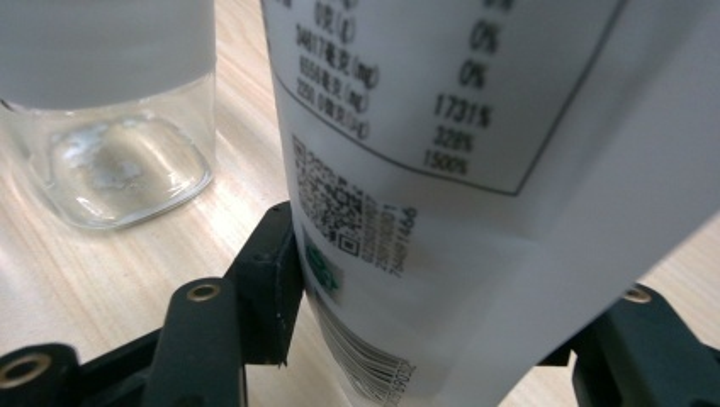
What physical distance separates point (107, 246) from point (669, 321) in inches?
7.24

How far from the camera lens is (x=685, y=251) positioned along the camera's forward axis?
10.74 inches

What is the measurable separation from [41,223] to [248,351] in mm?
136

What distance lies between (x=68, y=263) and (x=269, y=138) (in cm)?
11.8

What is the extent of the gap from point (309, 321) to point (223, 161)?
10.0 cm

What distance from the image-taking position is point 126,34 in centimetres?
10.5

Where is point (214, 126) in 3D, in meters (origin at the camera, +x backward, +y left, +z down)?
(-0.216, 0.085, -0.045)

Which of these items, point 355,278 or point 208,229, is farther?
point 208,229

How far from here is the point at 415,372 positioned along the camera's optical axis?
0.243 feet

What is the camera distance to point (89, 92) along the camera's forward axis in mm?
110

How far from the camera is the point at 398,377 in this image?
77mm

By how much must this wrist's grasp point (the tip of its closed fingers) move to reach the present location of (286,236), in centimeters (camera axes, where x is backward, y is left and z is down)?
(3.0, 2.5, 0.1)

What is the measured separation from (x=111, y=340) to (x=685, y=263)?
1.146 ft

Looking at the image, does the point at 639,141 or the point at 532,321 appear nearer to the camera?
the point at 639,141

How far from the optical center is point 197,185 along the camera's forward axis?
0.604 ft

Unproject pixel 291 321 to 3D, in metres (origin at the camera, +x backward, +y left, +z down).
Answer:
(-0.082, 0.015, 0.026)

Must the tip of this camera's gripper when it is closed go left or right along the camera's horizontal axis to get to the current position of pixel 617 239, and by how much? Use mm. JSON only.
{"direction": "right", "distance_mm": 21}

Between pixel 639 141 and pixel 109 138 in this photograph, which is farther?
pixel 109 138

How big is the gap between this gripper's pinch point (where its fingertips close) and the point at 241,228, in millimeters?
94

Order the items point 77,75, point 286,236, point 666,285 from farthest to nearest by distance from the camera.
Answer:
point 666,285
point 77,75
point 286,236

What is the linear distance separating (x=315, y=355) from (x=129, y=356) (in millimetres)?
97

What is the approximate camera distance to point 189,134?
206 mm

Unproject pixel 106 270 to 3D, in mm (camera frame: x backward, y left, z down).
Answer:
(-149, 103, 27)

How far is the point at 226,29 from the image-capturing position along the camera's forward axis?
28.7 centimetres

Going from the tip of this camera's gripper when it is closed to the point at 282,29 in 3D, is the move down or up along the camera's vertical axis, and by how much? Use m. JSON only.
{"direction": "up", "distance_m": 0.027}

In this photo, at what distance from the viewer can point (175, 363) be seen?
0.05m

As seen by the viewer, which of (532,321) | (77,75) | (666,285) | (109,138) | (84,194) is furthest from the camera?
(666,285)
